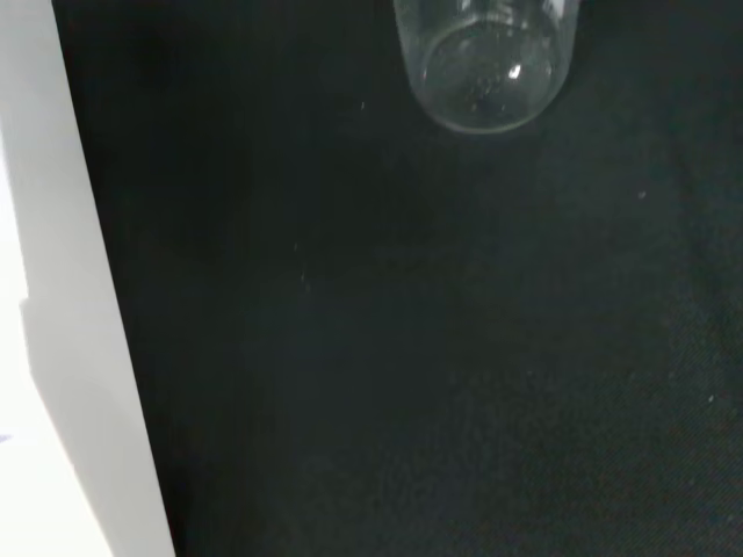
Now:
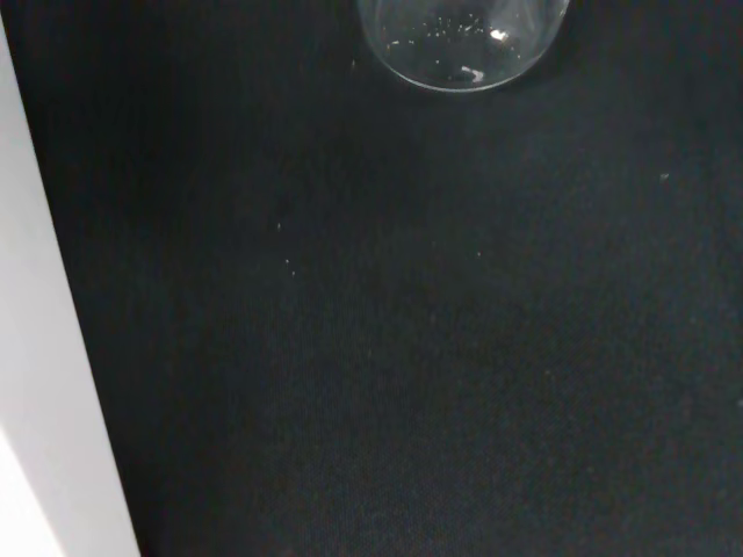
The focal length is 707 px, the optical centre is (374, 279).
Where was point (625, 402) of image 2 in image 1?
[603, 398]
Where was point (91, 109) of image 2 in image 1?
[139, 149]
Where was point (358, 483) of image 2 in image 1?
[359, 469]
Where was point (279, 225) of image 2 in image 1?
[295, 244]
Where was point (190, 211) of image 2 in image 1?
[221, 234]
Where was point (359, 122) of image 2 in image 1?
[367, 151]
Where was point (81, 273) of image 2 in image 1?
[129, 289]
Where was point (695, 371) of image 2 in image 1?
[670, 370]
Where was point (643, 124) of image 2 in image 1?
[626, 144]
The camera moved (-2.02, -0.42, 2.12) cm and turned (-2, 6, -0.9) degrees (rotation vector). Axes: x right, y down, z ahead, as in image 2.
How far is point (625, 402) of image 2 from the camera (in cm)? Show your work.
Match in image 1: (603, 398)
Lens distortion: small
Without the rotation = (603, 398) rotated by (2, -6, 0.9) degrees = (521, 373)
Parallax in x = 521 - 625 = -104 px
Pixels from centre = 521 - 374 = 147 px
Depth = (focal length * move right - pixels from centre * move ahead) / parallax = (707 * (-2.02) - 147 * 2.12) / (-104) = (-1428.14 - 311.64) / (-104) = -1739.78 / (-104) = 16.7 cm
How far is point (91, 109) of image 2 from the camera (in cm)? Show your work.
Match in image 1: (139, 149)
Lens distortion: small
Without the rotation = (139, 149) rotated by (2, -6, 0.9) degrees = (54, 113)
Parallax in x = 54 - 91 = -37 px
Pixels from centre = 54 - 374 = -320 px
Depth = (focal length * move right - pixels from centre * move ahead) / parallax = (707 * (-2.02) - (-320) * 2.12) / (-37) = (-1428.14 - (-678.4)) / (-37) = -749.74 / (-37) = 20.3 cm
